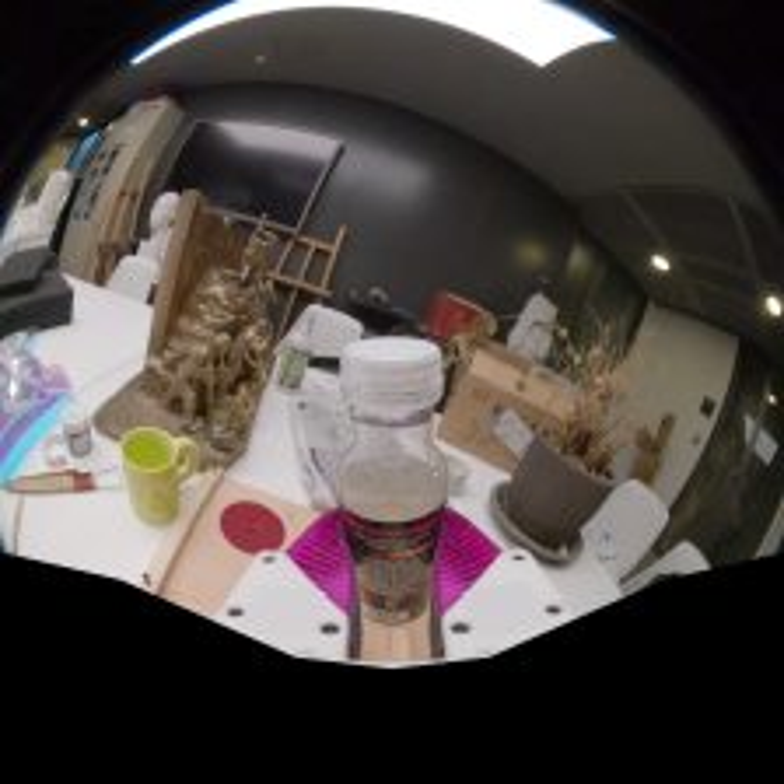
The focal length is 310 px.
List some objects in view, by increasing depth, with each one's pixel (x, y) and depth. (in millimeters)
- wooden board: [208, 568]; 250 mm
- yellow-green mug: [155, 463]; 293 mm
- bronze sculpture: [215, 369]; 428 mm
- gray plant pot: [551, 498]; 493 mm
- cardboard box: [495, 383]; 793 mm
- white chair: [631, 519]; 1000 mm
- black television: [250, 173]; 1703 mm
- wooden easel: [323, 292]; 2142 mm

